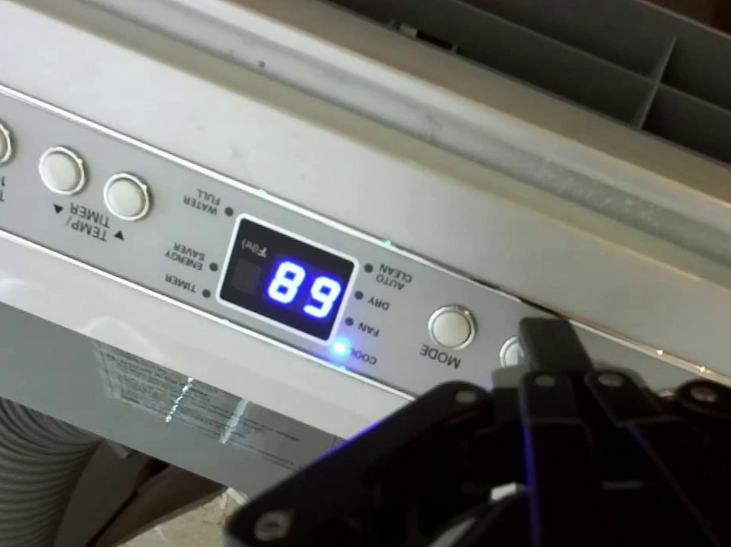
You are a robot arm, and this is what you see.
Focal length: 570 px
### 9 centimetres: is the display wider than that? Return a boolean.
false

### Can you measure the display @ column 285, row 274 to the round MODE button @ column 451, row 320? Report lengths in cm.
5.7 centimetres

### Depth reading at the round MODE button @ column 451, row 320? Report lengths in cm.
18.7 centimetres

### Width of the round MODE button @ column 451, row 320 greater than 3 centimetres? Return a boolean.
false

